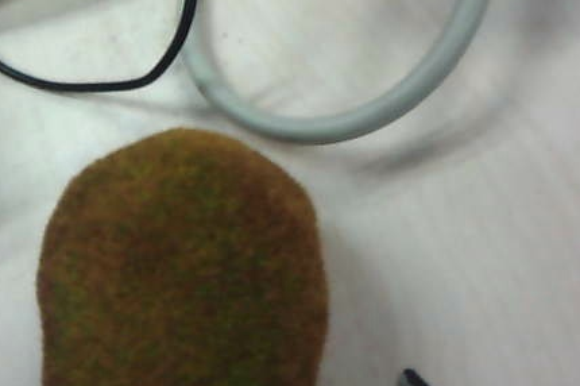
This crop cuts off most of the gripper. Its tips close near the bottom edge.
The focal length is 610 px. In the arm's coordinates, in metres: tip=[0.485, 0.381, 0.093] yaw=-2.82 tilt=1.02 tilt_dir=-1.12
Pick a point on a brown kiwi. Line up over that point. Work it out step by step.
Brown kiwi: pixel (180, 297)
Going straight down, the gripper lands at: (159, 378)
Error right in the image ~ 0.003 m
Error up in the image ~ 0.013 m
Image right, in the arm's axes = (cos(yaw), sin(yaw)) = (cos(-2.82), sin(-2.82)) = (-0.949, -0.316)
Image up, in the arm's axes = (-sin(yaw), cos(yaw)) = (0.316, -0.949)
Move = error right * image right + error up * image up = 0.003 * (-0.949, -0.316) + 0.013 * (0.316, -0.949) = (0.001, -0.013) m
Target = tip + move = (0.485, 0.381) + (0.001, -0.013) = (0.486, 0.368) m
Distance to move = sqrt(0.001**2 + (-0.013)**2) = 0.013 m
Already lined up (within 0.02 m)? 0.013 < 0.02, so yes
